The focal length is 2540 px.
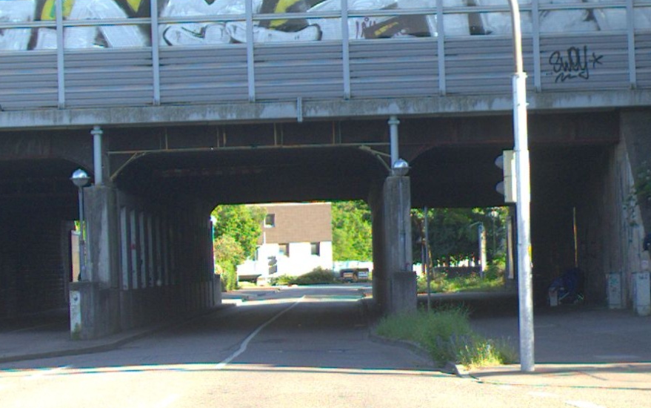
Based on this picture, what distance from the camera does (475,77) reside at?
219ft

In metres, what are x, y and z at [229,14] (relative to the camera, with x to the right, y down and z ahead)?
(-2.52, -4.96, 67.08)

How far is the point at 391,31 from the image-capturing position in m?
66.9

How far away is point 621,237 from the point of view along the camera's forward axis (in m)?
75.5

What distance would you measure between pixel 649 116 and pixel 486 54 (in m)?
4.63

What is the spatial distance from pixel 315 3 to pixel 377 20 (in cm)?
169

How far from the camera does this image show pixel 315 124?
2697 inches

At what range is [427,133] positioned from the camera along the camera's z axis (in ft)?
225

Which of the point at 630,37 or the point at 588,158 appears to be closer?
the point at 630,37

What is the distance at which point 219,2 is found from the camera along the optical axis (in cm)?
6706

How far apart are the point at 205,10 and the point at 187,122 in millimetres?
3161

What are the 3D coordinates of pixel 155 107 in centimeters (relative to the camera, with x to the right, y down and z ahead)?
(-446, -254, 6695)

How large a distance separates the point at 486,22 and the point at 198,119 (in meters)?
7.99

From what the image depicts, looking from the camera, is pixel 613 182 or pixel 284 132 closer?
pixel 284 132

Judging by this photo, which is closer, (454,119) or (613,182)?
(454,119)

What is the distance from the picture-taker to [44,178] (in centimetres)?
7769

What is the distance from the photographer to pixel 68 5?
66967 mm

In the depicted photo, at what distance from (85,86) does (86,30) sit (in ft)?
4.78

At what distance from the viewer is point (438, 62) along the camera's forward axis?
219ft

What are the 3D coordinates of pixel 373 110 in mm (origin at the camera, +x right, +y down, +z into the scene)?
(1267, -2417, 66607)

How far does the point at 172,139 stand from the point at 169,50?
284 cm
